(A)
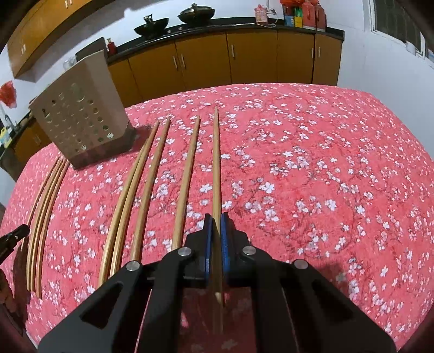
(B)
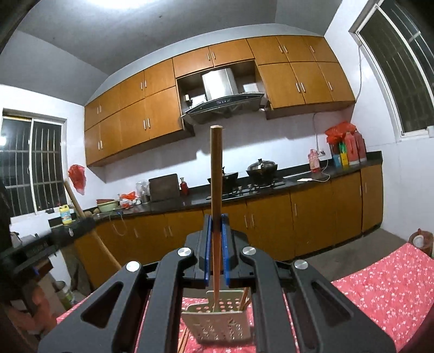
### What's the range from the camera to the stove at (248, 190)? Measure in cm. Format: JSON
{"result_cm": 145.7}

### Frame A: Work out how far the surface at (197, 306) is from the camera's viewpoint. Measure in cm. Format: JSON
{"result_cm": 9.0}

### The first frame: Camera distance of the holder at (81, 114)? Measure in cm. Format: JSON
{"result_cm": 15.0}

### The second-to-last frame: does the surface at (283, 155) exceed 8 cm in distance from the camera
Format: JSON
{"result": true}

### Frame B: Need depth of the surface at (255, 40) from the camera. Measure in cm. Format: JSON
{"result_cm": 143.7}

